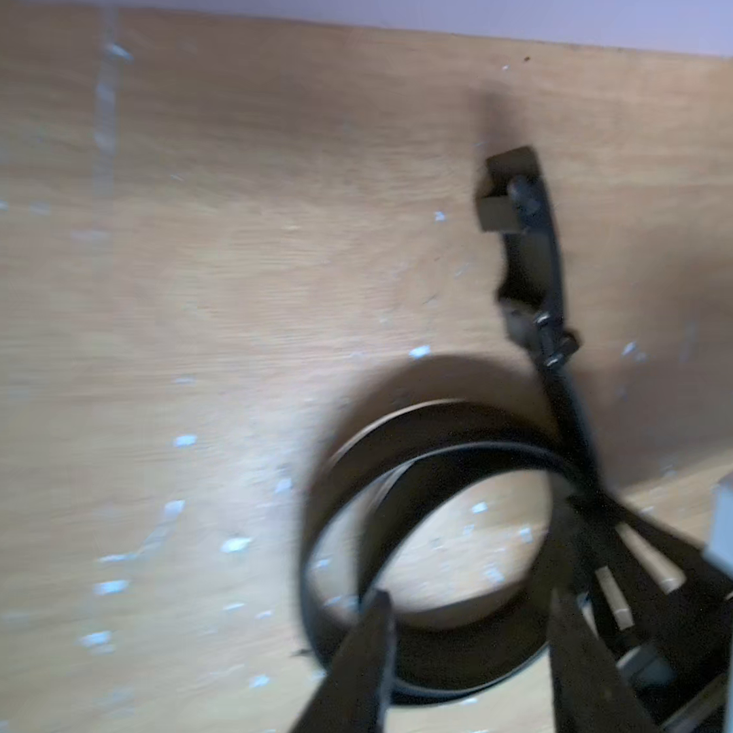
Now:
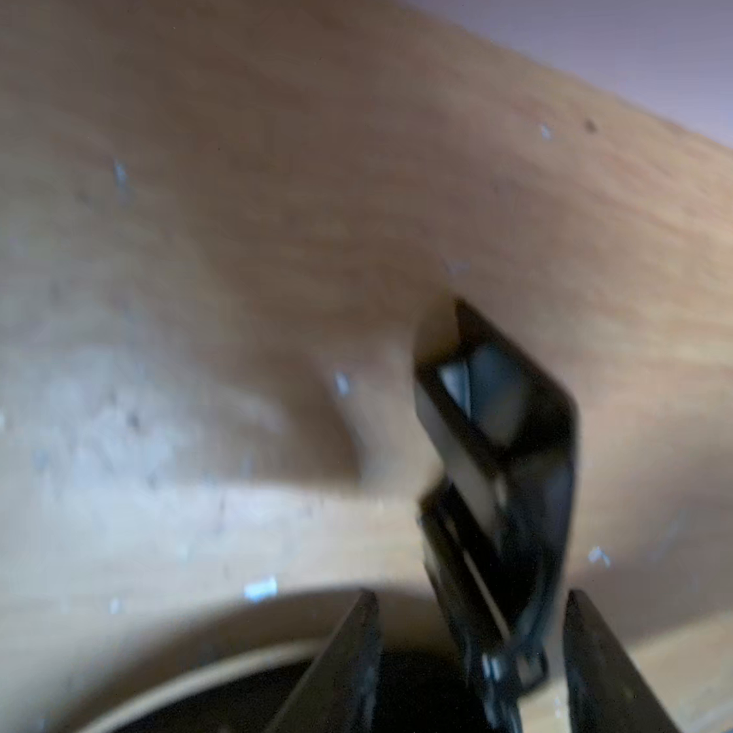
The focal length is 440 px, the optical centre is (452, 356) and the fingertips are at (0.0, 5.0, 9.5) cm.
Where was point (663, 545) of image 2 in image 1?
[686, 346]
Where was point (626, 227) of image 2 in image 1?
[564, 105]
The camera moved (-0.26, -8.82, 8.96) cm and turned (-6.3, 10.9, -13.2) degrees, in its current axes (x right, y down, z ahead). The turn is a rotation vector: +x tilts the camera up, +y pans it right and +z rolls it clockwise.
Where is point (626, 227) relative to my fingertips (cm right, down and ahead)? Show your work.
Same point in image 1: (564, 105)
Lens distortion: small, but non-square pixels can throw off triangulation
Estimated depth: about 10.3 cm
Right of the camera: about 4.1 cm
Down from the camera: about -2.8 cm
Offset = (right, down, depth) - fingertips = (4.1, -2.8, 10.3) - (0.0, 5.0, 9.5) = (4.1, -7.8, 0.8) cm
Between the fingers? no
